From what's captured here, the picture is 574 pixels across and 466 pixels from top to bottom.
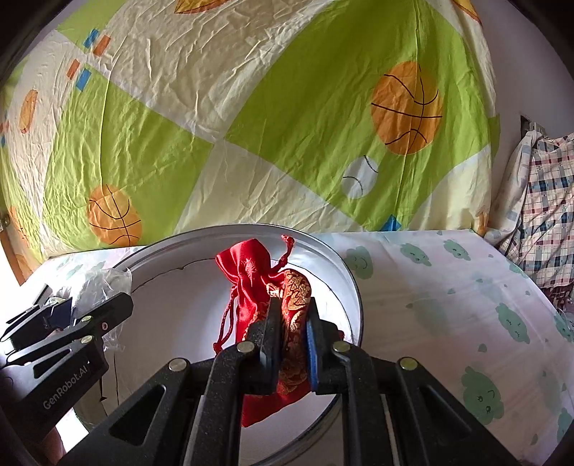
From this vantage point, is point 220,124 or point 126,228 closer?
point 220,124

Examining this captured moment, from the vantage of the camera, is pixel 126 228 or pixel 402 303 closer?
pixel 402 303

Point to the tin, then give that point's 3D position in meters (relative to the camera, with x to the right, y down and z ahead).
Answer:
(341, 267), at (0.044, 0.017, 0.182)

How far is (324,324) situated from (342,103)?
1.006 feet

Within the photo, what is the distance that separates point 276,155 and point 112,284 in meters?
0.276

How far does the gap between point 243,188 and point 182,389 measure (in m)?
0.316

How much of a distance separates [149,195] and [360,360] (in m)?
0.379

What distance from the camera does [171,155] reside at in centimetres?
27.8

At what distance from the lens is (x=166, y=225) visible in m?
0.359

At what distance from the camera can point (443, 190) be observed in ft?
1.053

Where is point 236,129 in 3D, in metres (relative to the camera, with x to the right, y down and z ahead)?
(-0.076, -0.167, 0.275)

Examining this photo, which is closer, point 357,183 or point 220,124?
point 220,124

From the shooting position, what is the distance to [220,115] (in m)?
0.256

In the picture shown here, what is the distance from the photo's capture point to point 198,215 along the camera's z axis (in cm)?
35.5

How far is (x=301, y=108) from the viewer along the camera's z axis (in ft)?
0.893

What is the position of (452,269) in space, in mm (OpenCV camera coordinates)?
(236, 33, 253)

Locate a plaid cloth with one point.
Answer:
(545,201)

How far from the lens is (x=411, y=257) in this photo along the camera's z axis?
11.49 inches

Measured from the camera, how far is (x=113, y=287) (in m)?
0.121
